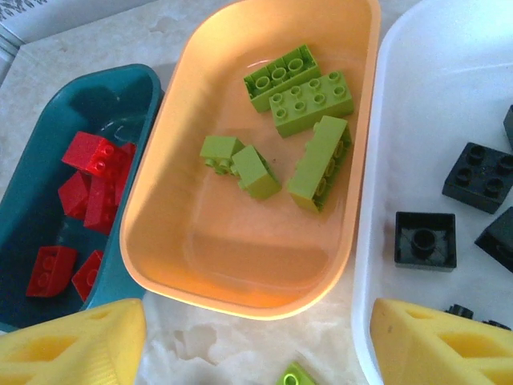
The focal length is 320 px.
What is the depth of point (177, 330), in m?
0.254
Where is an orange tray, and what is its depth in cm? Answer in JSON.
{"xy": [207, 246], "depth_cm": 26.6}
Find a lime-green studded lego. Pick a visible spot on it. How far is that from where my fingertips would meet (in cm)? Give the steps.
Where the fingertips would meet: pixel (258, 315), depth ≈ 9.3 cm
Lime-green studded lego: pixel (298, 107), depth ≈ 25.5 cm
Forward = object depth - fingertip depth = 25.5 - 9.3 = 16.2 cm
Right of the fingertips ≈ 3.3 cm
Down from the fingertips ≈ -10.6 cm
Distance = sqrt(forward^2 + right^2 + down^2) = sqrt(16.2^2 + 3.3^2 + (-10.6)^2) = 19.6 cm
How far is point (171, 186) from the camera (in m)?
0.265
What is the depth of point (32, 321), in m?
0.260
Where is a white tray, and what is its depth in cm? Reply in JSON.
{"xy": [444, 86], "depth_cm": 23.2}
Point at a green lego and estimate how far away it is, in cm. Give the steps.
Position in the image: (313, 180)
Edges: (300, 206), (339, 118)
Size in pixels = sqrt((339 - 300)^2 + (206 - 118)^2) = 96 px
Physical size ≈ 6.9 cm
Depth = focal length * physical size / size in pixels = 320 * 6.9 / 96 = 23.0 cm
